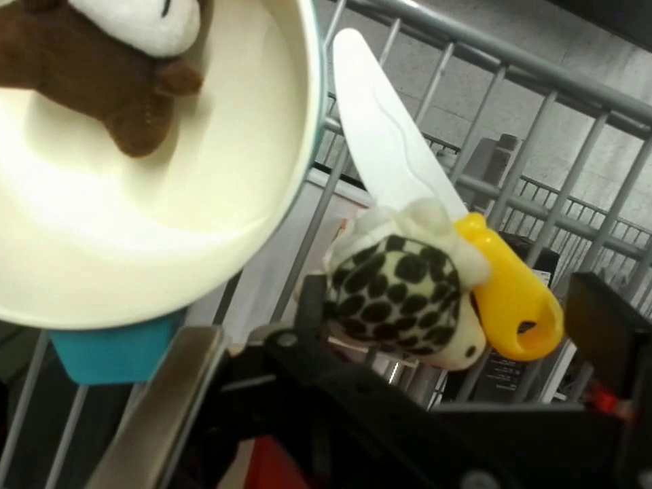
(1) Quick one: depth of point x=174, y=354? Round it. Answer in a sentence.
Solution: Looking through the camera, point x=174, y=354 is about 11 cm away.
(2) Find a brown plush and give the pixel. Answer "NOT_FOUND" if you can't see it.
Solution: x=92, y=75
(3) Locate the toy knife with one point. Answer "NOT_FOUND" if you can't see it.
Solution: x=512, y=298
